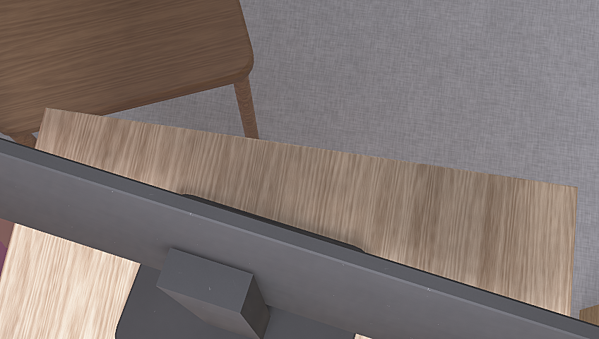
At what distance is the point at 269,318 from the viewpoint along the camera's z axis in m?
0.73

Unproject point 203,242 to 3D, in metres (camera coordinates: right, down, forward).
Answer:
(-0.053, 0.041, 0.425)

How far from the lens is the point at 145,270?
74.6 cm

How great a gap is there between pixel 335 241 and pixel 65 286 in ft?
0.88

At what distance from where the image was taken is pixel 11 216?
62.5 centimetres

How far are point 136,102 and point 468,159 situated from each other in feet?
2.56

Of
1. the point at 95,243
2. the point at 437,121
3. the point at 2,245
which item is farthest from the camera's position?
the point at 437,121

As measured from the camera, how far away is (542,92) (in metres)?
1.72

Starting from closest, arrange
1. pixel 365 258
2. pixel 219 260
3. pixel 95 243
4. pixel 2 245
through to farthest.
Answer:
pixel 365 258 → pixel 219 260 → pixel 95 243 → pixel 2 245

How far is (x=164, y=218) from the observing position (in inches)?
15.26

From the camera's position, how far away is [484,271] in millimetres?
755

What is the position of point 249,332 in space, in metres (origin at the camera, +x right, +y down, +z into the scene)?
(-0.042, 0.138, 0.648)

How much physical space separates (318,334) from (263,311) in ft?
0.36

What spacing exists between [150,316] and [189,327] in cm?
3.9

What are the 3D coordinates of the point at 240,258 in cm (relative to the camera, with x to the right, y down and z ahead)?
(-3.4, 5.0, 43.6)

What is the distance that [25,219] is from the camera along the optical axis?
2.004ft

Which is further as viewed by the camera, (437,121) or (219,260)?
(437,121)

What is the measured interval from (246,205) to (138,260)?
0.16 meters

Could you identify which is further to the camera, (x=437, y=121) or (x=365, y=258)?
(x=437, y=121)

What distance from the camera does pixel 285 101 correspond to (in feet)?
5.64

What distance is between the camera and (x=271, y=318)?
0.73 metres

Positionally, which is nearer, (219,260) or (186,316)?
(219,260)

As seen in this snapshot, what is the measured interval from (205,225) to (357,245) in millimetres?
410
